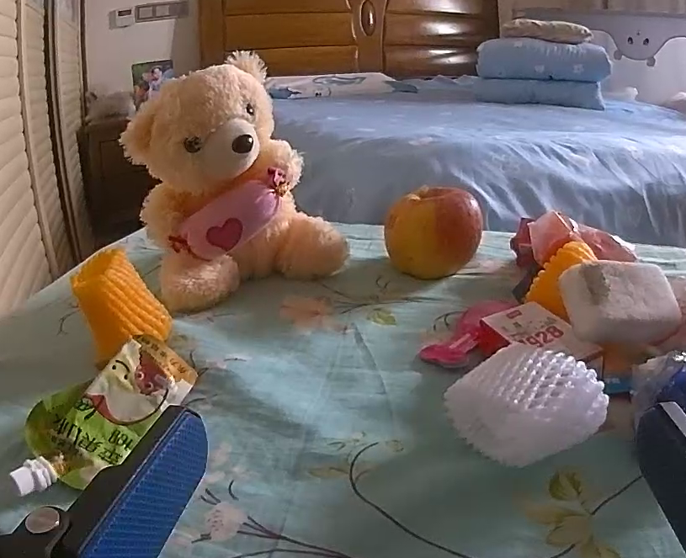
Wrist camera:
Prompt: Which sits further from the lens, the light green flowered cloth at <383, 526> or the spot at <56, 89>? Tell me briefly.
Response: The spot at <56, 89> is further away.

Prompt: Locate a green drink pouch with one point.
Response: <97, 417>

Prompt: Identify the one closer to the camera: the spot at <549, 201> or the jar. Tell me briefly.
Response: I don't see any jar in this image.

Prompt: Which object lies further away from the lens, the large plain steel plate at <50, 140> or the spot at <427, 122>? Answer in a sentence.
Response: I can't find the large plain steel plate in this picture.

Prompt: Point to a teddy bear, then give the depth in m.
Response: <227, 181>, 0.434 m

Prompt: How far from the camera would you say the spot at <220, 79> is (m)? Tell me briefly.
Response: Around 0.415 m.

